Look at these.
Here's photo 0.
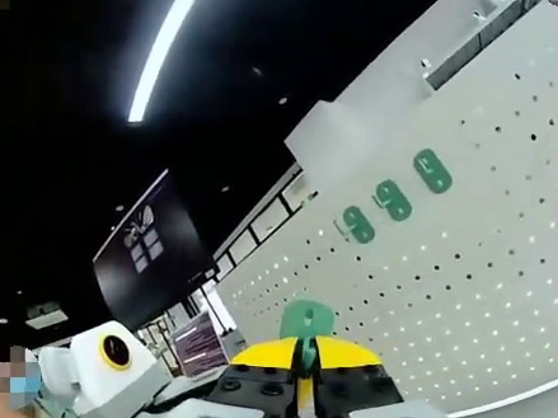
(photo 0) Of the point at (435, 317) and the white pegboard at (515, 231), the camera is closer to the white pegboard at (515, 231).
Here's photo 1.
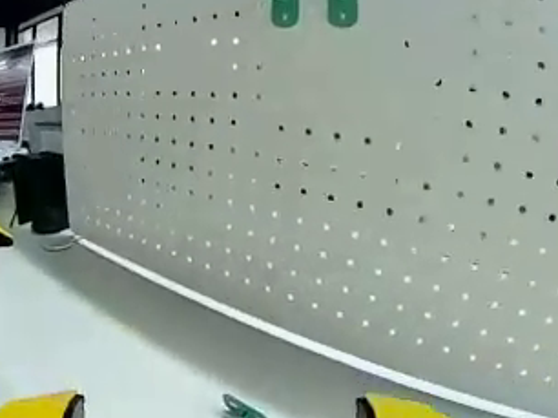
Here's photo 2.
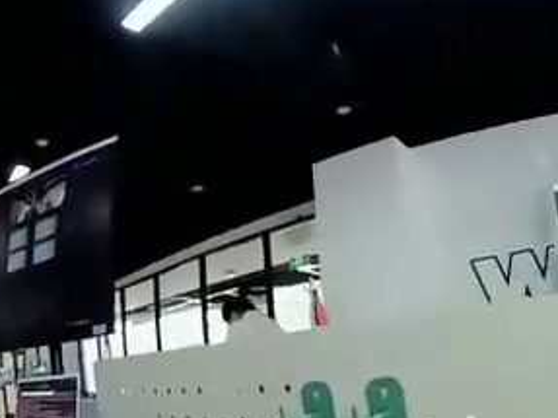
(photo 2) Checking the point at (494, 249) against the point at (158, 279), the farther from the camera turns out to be the point at (158, 279).
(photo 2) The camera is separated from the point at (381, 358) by 23.0 centimetres.
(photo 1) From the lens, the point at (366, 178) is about 30.1 centimetres away.
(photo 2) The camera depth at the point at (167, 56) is 245.5 centimetres.
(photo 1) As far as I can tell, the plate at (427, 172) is 27.6 centimetres from the camera.
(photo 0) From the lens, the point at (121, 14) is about 125.4 centimetres away.
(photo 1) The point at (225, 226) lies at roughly 38.5 centimetres from the camera.
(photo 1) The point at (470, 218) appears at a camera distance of 26.6 centimetres.
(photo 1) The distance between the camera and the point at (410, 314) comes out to 30.6 centimetres.
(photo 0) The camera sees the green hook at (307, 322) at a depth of 12.5 centimetres.
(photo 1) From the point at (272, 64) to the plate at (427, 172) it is 15.6 centimetres.
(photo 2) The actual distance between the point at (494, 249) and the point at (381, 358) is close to 254.3 centimetres.
